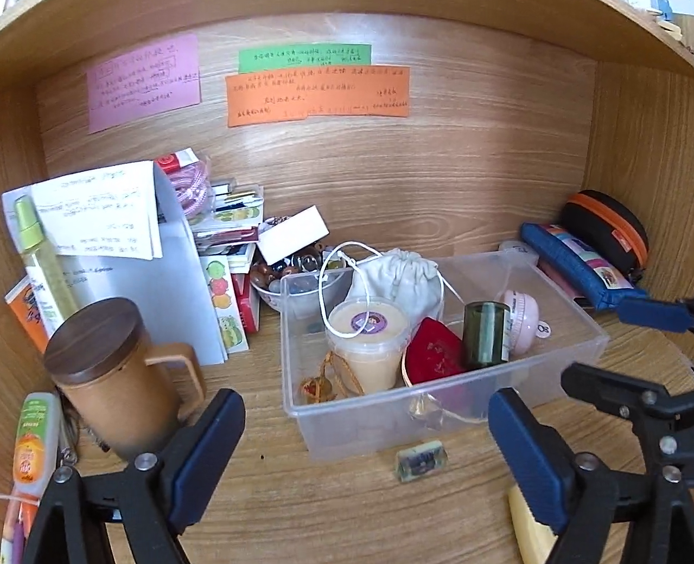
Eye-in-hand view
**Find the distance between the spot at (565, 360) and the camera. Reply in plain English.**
The spot at (565, 360) sits about 21.2 cm away.

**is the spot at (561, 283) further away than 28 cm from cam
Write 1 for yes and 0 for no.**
1

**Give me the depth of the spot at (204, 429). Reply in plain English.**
8.3 cm.

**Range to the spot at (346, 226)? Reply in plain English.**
I'd say 42.1 cm.

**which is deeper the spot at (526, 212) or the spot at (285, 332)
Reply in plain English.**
The spot at (526, 212) is farther.

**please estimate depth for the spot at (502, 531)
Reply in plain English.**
Its depth is about 16.1 cm.

